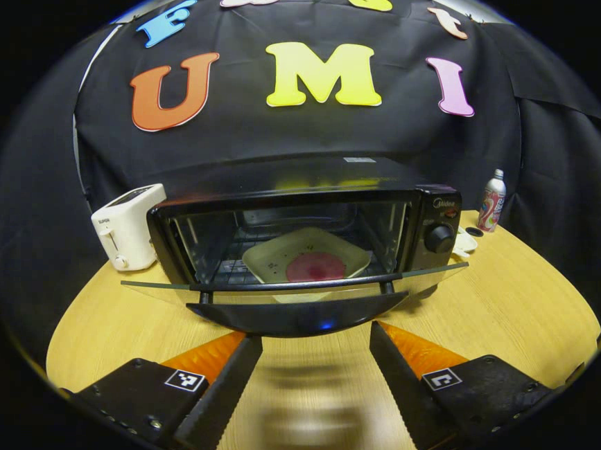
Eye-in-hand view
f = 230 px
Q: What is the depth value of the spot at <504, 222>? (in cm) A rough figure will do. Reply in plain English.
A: 53 centimetres, roughly.
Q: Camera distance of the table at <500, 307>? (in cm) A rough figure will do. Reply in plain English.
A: The camera is 21 centimetres from the table at <500, 307>.
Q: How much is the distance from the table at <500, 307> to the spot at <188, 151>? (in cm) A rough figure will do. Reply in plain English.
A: Looks like 78 centimetres.
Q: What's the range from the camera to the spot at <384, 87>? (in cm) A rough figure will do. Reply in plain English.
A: About 49 centimetres.
